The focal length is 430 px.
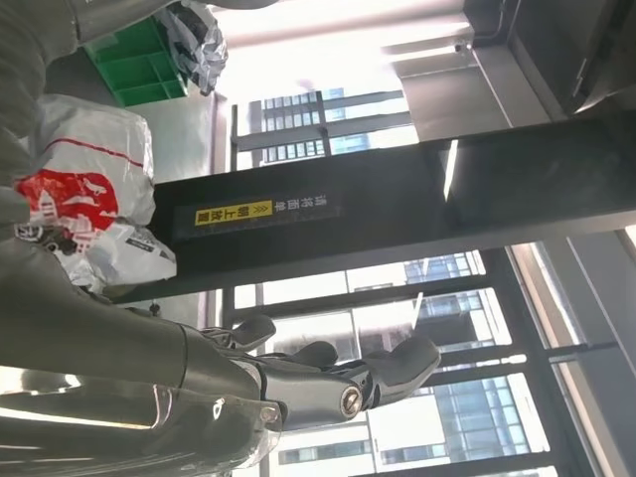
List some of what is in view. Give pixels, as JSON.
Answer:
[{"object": "package", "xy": [85, 173]}]

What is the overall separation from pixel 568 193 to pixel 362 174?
228mm

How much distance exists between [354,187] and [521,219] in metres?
0.18

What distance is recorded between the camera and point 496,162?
49.3 centimetres

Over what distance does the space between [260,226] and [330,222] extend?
79mm

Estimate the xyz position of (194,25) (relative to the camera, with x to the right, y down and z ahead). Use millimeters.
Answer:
(-152, -262, 528)

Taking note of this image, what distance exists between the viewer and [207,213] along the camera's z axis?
19.91 inches

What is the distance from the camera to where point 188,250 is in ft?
1.58

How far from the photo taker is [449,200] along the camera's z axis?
475 millimetres

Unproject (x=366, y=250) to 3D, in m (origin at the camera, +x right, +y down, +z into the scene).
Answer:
(0.051, 0.013, 0.455)

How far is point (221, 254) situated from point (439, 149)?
283 mm

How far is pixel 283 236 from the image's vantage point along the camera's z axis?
47.7 centimetres

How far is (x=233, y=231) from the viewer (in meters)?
0.49

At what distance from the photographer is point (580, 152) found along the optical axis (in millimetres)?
486

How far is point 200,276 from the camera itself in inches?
18.36
